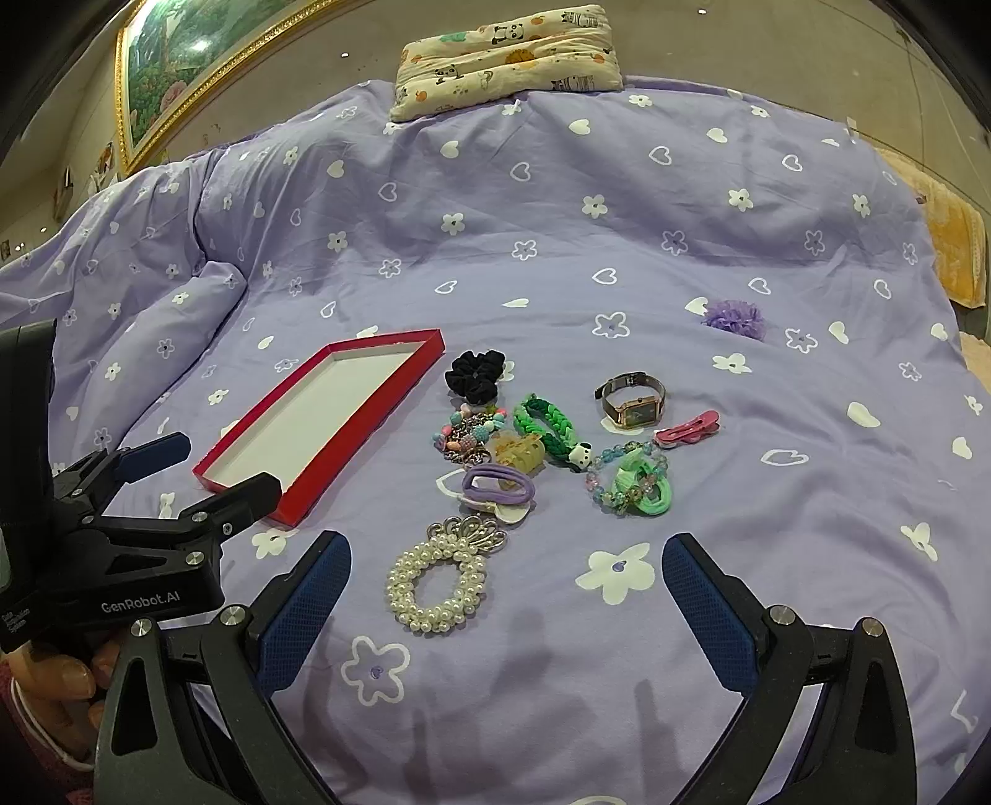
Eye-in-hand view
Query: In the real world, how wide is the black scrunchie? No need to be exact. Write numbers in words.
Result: forty-eight millimetres
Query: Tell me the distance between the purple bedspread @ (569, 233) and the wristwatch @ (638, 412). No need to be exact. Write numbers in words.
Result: four hundred five millimetres
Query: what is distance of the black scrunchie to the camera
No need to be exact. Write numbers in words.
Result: three hundred sixty-nine millimetres
